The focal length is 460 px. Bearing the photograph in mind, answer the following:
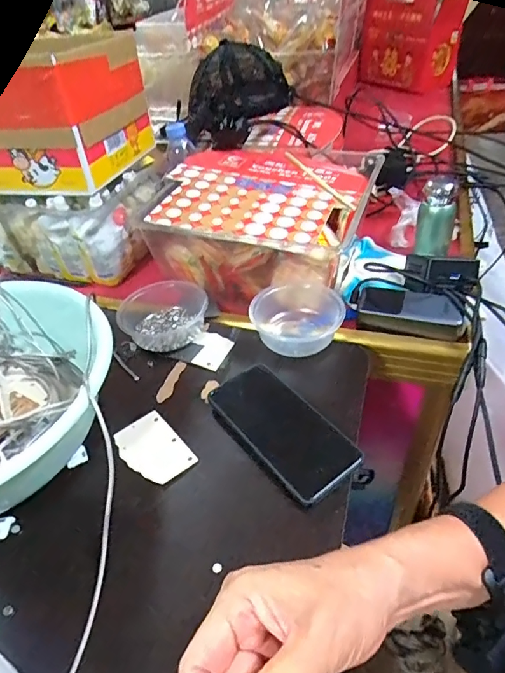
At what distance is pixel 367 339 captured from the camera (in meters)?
0.609

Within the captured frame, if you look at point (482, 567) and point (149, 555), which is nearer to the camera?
point (482, 567)

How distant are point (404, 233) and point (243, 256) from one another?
0.325m

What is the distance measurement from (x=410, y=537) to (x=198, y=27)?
1.146 meters

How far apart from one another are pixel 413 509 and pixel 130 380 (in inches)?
23.62

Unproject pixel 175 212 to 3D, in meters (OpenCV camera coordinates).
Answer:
(-0.104, -0.167, 0.626)

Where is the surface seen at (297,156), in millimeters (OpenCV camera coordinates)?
(75, -299, 772)

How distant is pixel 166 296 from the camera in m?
0.701

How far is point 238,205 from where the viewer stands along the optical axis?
25.29 inches

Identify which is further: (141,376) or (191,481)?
(141,376)

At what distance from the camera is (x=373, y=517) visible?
2.833 ft

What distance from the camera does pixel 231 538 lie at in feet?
1.312

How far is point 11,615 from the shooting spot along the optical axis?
1.201 feet

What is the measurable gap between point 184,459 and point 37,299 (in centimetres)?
26.1

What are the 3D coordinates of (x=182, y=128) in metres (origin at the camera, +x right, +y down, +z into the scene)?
(-0.113, -0.335, 0.748)

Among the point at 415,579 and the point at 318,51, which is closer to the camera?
the point at 415,579

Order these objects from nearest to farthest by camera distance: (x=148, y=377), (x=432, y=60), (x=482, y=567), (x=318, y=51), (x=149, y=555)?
(x=482, y=567)
(x=149, y=555)
(x=148, y=377)
(x=318, y=51)
(x=432, y=60)

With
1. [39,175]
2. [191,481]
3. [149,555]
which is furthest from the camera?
[39,175]

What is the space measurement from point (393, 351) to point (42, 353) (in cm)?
43.8

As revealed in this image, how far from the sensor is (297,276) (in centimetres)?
61.7

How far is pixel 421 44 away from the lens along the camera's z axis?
1.251 metres

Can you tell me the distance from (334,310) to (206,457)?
0.785 feet

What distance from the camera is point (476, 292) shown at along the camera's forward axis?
0.602 metres
